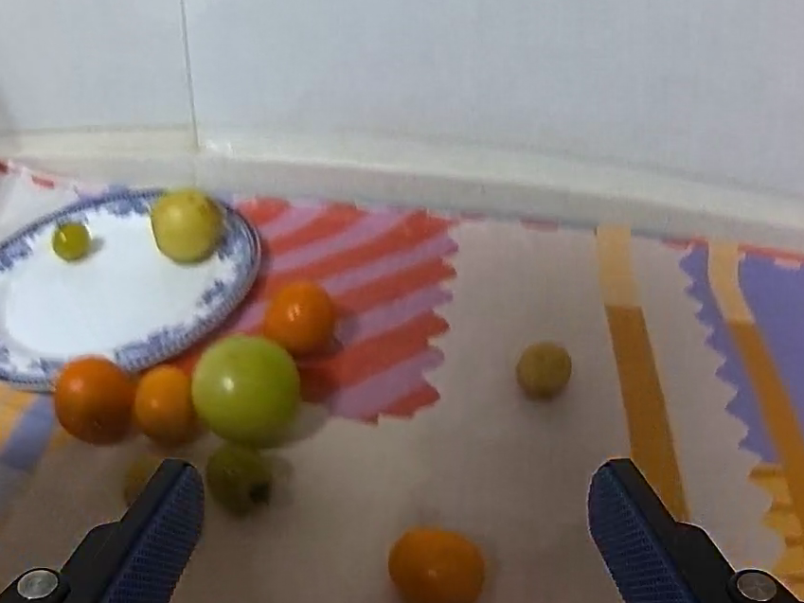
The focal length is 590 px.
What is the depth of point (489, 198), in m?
0.40
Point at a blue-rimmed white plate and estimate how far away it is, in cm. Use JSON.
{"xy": [10, 352], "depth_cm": 28.6}
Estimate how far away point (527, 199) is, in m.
0.40
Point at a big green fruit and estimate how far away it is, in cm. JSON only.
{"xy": [245, 390], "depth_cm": 23.3}
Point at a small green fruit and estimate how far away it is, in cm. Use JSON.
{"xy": [72, 240], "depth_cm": 36.6}
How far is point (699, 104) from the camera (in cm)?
34.8
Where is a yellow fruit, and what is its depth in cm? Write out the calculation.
Pixel: (186, 224)
Edges: (188, 188), (188, 264)
Span in the image = 264 - 188 = 76 px
Real span ≈ 4.9 cm
Distance = focal length × real span / span in the image = 590 × 4.9 / 76 = 38.0 cm
